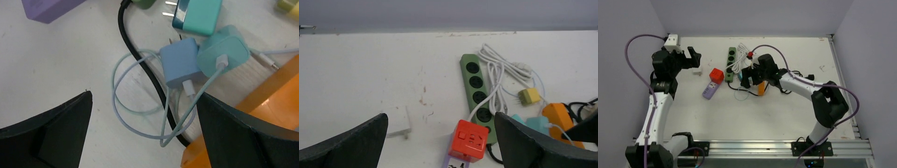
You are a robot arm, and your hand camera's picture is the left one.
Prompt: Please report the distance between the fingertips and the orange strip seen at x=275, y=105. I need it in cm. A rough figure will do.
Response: Roughly 11 cm

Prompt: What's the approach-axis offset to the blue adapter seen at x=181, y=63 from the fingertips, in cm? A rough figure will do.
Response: Roughly 6 cm

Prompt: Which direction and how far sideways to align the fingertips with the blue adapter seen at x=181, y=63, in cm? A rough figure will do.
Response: 4 cm right

